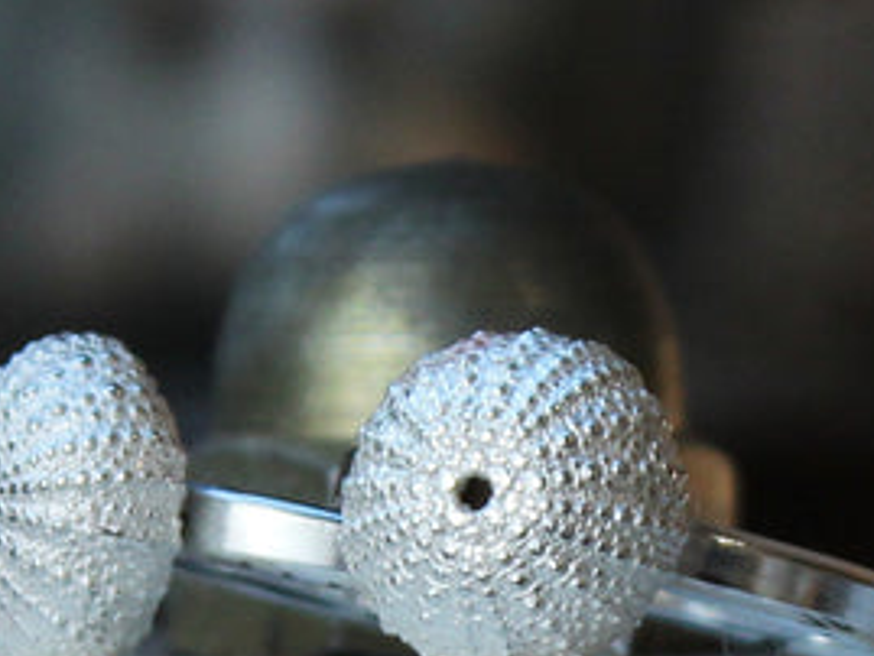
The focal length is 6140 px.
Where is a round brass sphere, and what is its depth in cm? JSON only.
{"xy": [424, 297], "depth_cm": 24.9}
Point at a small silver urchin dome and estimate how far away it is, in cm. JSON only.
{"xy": [514, 504], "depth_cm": 22.5}
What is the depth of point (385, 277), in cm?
25.0
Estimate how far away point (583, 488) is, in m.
0.225
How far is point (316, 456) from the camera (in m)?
0.249
